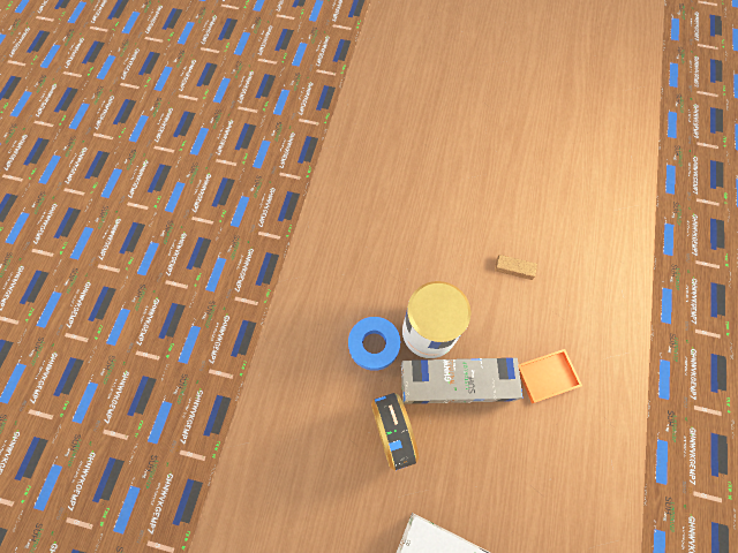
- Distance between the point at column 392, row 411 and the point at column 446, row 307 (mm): 136
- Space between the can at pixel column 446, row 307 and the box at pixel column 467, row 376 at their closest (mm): 8
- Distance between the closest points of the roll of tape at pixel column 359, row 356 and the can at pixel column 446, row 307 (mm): 6
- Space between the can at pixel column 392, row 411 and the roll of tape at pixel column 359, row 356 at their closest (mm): 42
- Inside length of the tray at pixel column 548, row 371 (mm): 63
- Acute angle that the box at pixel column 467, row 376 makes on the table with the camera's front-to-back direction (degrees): 89
